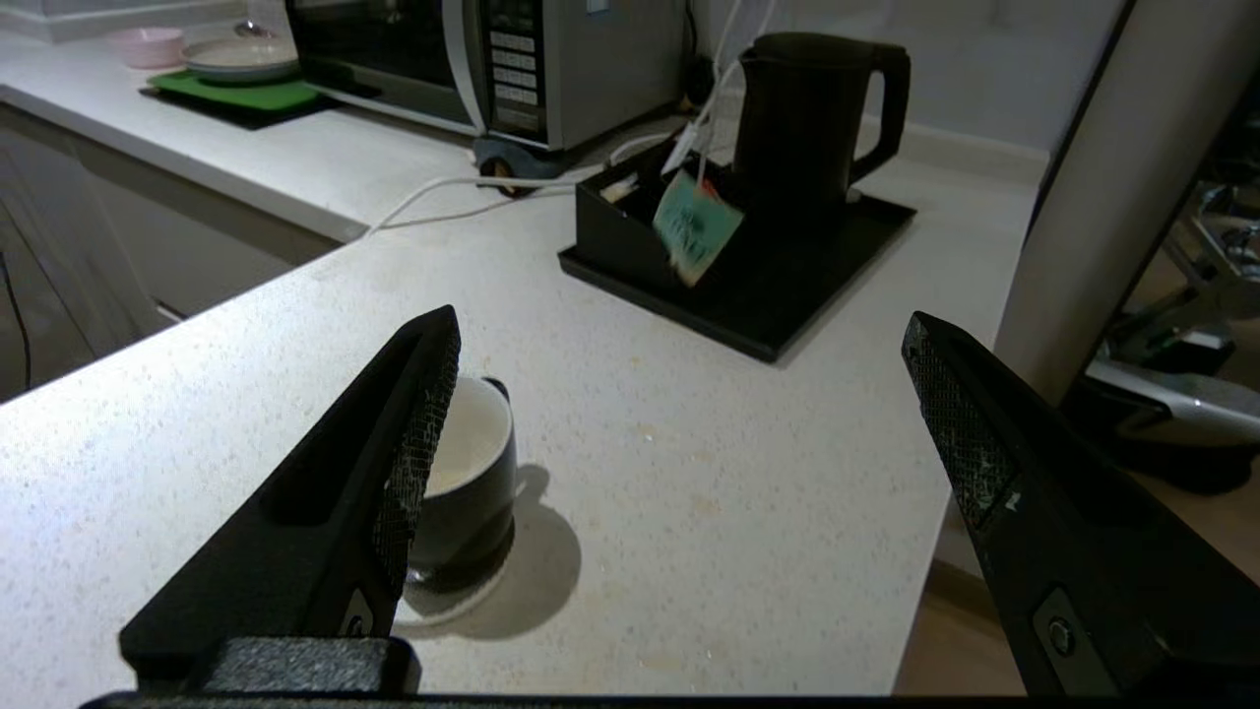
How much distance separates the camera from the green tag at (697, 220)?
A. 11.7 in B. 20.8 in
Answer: B.
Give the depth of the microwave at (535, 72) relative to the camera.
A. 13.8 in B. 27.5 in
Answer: B.
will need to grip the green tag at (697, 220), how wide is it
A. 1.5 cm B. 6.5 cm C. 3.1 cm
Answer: B.
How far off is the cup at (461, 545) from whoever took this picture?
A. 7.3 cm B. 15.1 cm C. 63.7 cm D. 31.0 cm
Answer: D.
